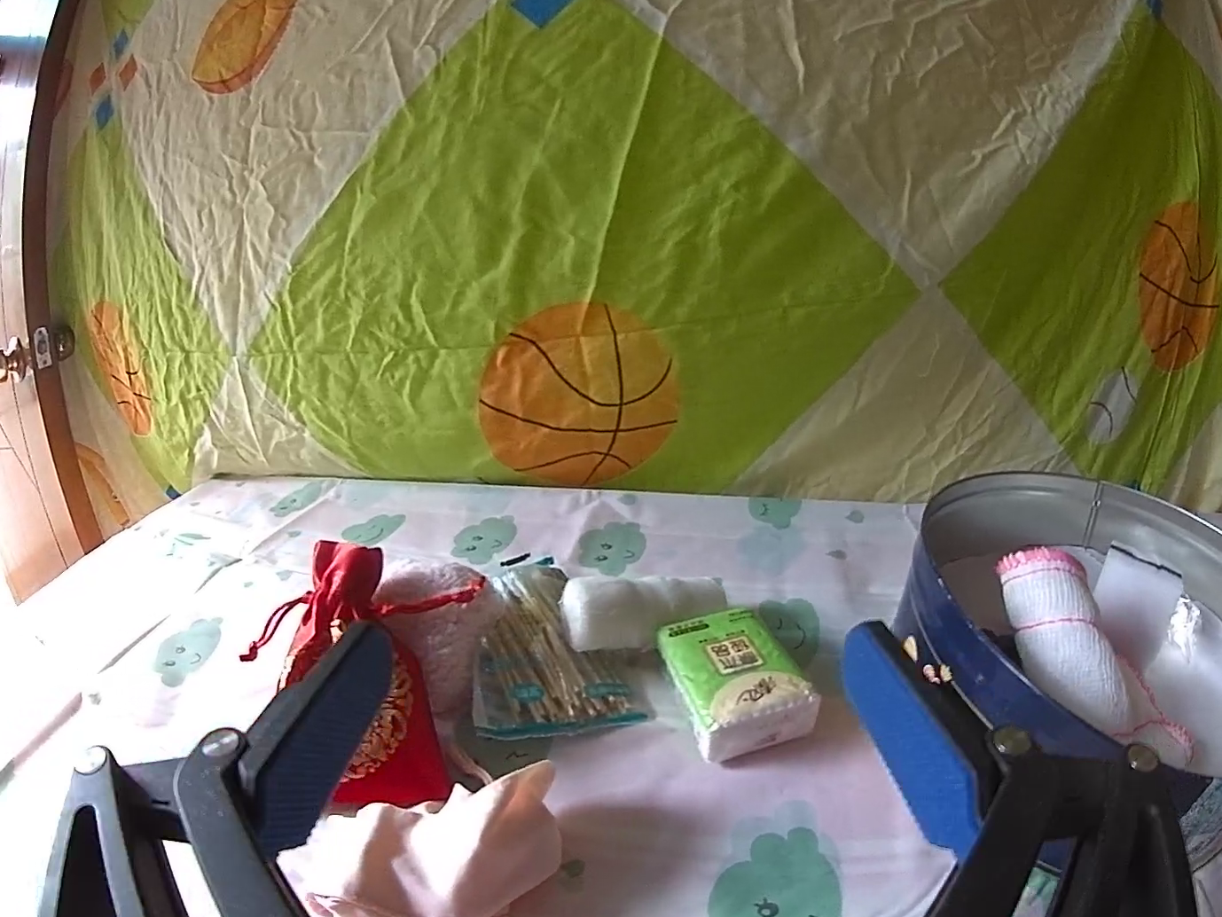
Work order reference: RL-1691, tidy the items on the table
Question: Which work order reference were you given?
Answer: RL-1691

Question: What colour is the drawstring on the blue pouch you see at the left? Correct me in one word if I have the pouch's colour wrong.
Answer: Red

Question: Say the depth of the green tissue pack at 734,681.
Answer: about 201 mm

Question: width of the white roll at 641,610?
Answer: about 35 mm

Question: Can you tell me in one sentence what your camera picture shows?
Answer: A gripper is reaching over a cloth-covered table that holds several small household items and a round metal container.

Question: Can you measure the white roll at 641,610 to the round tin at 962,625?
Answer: about 139 mm

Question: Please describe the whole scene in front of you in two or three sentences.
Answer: A table with a pale, cloud-patterned cover stands in front of a hanging sheet printed with sports balls. Various soft and packaged items are laid out on it, with an open tin on the right. Part of a wooden door is visible at the far left, and two gripper fingers reach in from the bottom.

